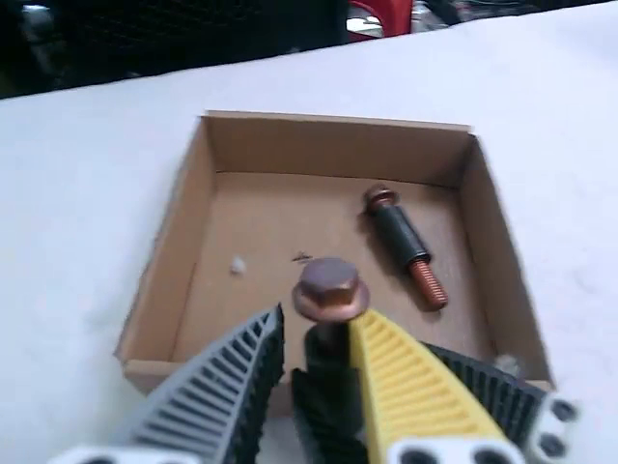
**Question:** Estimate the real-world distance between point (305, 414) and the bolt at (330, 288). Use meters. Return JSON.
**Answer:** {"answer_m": 0.050}

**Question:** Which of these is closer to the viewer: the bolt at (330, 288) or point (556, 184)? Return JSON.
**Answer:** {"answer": "bolt at (330, 288)"}

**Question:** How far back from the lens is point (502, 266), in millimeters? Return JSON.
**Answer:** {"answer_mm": 244}

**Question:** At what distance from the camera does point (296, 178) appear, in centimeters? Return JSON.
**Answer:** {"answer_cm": 33.6}

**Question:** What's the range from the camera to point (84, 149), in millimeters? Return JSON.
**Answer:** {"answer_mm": 372}

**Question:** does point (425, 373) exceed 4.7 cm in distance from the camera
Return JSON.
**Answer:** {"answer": true}

